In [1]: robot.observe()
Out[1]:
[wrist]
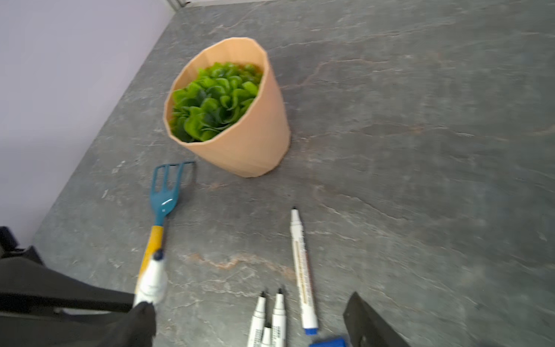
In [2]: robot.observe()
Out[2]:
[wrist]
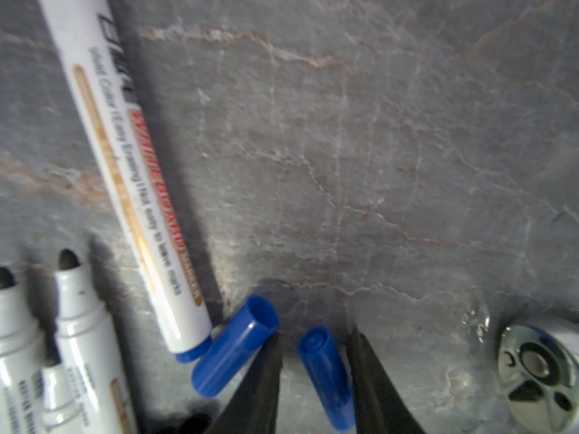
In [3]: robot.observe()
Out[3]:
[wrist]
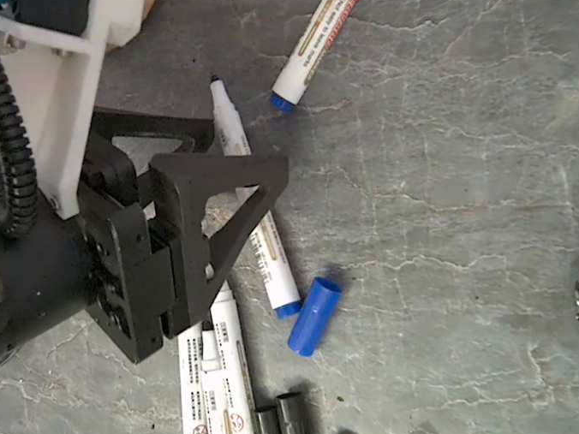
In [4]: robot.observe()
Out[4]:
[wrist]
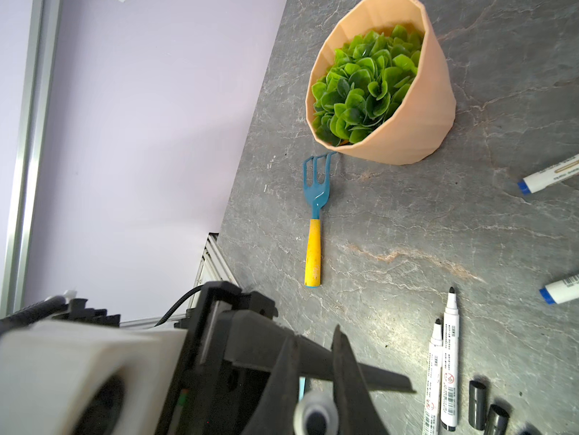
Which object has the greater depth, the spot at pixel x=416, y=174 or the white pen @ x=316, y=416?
the spot at pixel x=416, y=174
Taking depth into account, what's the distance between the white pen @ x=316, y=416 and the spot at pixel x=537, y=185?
around 0.251 m
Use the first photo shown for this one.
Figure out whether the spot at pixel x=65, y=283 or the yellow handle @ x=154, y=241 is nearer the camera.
the spot at pixel x=65, y=283
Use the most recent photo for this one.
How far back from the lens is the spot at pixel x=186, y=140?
around 0.630 m
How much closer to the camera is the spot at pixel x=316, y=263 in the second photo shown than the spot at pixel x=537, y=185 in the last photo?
0.097 m
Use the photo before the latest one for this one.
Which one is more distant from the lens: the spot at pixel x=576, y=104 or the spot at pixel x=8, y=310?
the spot at pixel x=576, y=104
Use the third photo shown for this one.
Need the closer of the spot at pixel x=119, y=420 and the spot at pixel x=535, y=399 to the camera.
the spot at pixel x=535, y=399
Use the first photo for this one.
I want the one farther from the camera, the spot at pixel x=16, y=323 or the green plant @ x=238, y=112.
the green plant @ x=238, y=112
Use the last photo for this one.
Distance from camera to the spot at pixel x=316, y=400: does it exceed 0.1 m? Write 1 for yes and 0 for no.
0
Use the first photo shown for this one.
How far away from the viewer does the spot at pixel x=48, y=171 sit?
around 0.533 m
